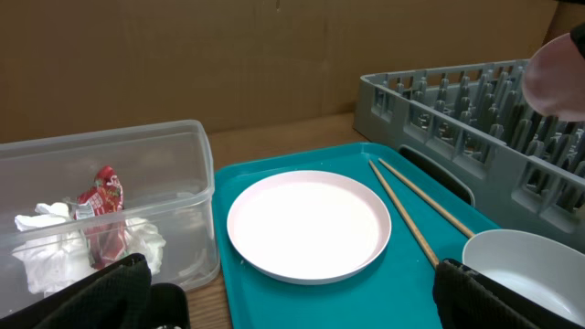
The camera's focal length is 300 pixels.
Q: Please give the horizontal and the vertical move that line up the jaws with the teal tray @ x=382, y=298.
A: Right: 3.3 inches; down: 6.3 inches.
Q: What distance along the pointing axis separates the jaws from the red wrapper @ x=101, y=201?
A: Approx. 8.2 inches.
Q: Please estimate how far the teal tray @ x=382, y=298 lies ahead of the gripper tips along its pointing axis.
A: Approx. 4.8 inches.
